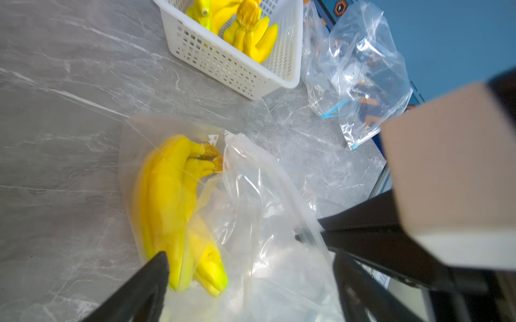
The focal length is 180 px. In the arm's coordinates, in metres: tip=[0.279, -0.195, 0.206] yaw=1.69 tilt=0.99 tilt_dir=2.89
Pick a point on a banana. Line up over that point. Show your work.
Banana: at (168, 201)
Spot straight below the gripper: (199, 253)
Error right in the image ≈ -0.039 m
Error up in the image ≈ 0.046 m
Image right, in the arm's axes = (cos(yaw), sin(yaw)) = (cos(1.69), sin(1.69)) = (-0.119, 0.993)
Image up, in the arm's axes = (-sin(yaw), cos(yaw)) = (-0.993, -0.119)
Move = error right · image right + error up · image up = -0.039 · (-0.119, 0.993) + 0.046 · (-0.993, -0.119) = (-0.041, -0.044) m
Goal = tip + move = (0.279, -0.195) + (-0.041, -0.044) = (0.238, -0.239) m
Distance to move = √((-0.041)² + (-0.044)²) = 0.060 m
Lined up before moving (within 0.02 m)? 0.060 ≥ 0.02, so no
